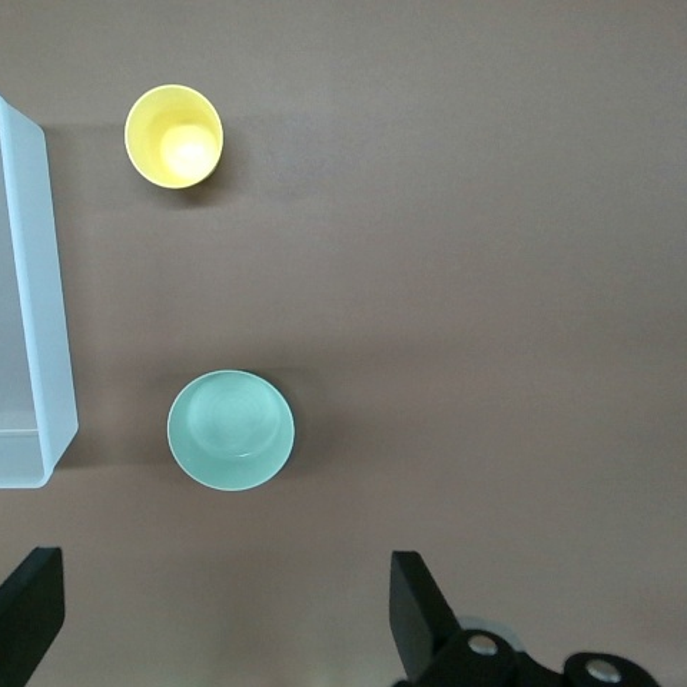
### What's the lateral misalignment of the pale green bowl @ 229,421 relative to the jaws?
left by 0.027 metres

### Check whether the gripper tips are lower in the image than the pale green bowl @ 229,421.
yes

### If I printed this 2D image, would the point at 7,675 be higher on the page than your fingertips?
no

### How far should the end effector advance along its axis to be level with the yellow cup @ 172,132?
0.354 metres

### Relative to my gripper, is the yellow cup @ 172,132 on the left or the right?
left

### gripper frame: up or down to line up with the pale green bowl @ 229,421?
down

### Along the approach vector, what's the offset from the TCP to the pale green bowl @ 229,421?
0.404 metres

